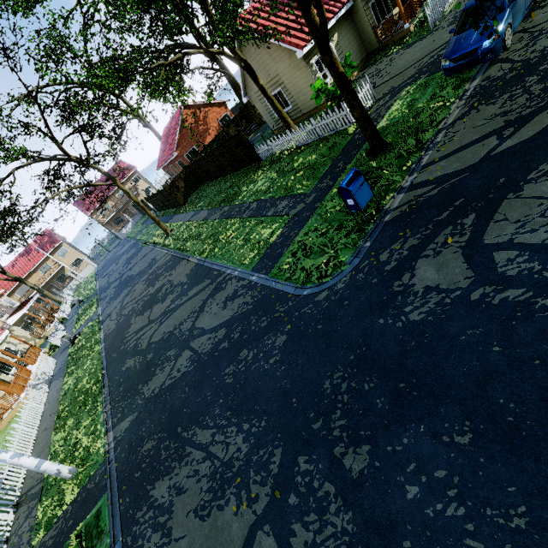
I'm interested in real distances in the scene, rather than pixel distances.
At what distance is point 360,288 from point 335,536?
4188mm

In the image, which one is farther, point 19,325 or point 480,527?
point 19,325

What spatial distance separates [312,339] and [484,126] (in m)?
6.97

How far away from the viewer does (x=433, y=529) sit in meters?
3.12

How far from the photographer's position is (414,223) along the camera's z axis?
634 cm

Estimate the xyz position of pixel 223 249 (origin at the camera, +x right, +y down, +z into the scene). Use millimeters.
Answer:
(-2372, -1156, 12977)

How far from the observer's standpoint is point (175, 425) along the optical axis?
7.13 m

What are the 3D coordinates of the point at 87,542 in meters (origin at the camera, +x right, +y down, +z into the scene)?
(-4.36, 6.29, 6.42)

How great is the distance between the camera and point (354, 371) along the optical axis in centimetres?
496

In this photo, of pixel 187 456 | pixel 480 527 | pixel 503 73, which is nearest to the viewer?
pixel 480 527

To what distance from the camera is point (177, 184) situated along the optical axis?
27.3 m

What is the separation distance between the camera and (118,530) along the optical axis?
6.07m

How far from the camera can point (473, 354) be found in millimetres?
3967

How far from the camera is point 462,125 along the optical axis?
7.59 m

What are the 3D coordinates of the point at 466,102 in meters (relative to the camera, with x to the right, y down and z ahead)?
(5.78, -5.16, 8.24)

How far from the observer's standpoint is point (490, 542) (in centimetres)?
281

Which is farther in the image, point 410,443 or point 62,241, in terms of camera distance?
point 62,241

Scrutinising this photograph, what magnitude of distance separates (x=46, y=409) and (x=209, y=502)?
563 inches

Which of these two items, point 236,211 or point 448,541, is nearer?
point 448,541

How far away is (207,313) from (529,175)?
9338mm

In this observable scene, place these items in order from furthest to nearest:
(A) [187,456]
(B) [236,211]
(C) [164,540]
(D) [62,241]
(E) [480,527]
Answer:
1. (D) [62,241]
2. (B) [236,211]
3. (A) [187,456]
4. (C) [164,540]
5. (E) [480,527]

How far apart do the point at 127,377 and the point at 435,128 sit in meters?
13.8

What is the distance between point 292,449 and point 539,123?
8369 millimetres
